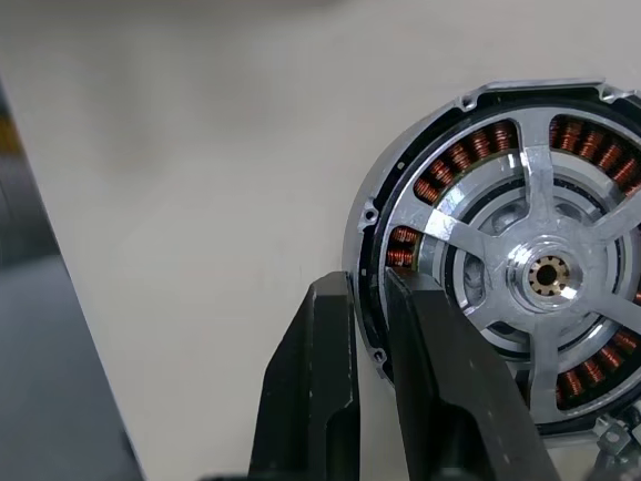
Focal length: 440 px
- How far off is the copper-wound round motor housing seen at x=522, y=270 from whoever took this picture (centimeters)?
= 10.1
- depth of the point at x=224, y=92
I need it in centimeters.
= 13.7
- Looking at this photo, is the point at x=311, y=214 farther from the camera than the point at x=457, y=264?
= yes
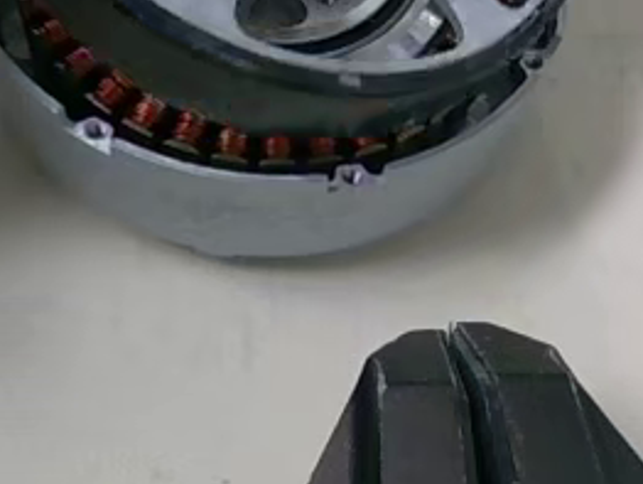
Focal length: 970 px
- How far off is the housing seen at x=254, y=133 from whoever took this picture (centimeters)?
= 12.7
- depth of the point at x=1, y=347
I need it in centimeters.
= 14.3
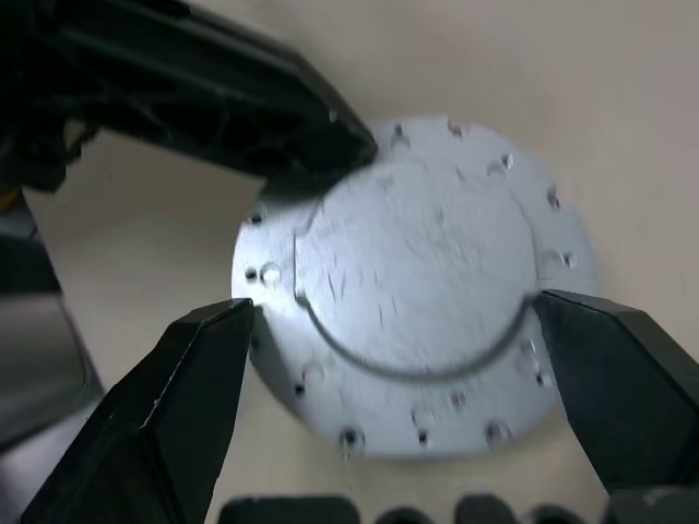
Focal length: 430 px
- How far off is the point at x=309, y=402 from whoever took this picture (centimeters)?
= 9.4
- depth of the lid seen at x=411, y=289
I need it in centimeters.
= 9.8
